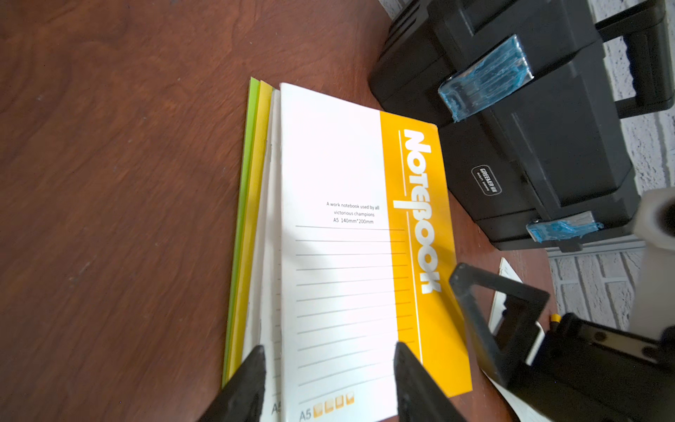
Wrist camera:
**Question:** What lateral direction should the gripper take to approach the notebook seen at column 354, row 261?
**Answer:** Right.

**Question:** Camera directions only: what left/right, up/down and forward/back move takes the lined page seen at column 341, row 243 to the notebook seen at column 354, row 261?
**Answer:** Right 1.0 cm, down 1.2 cm, forward 0.3 cm.

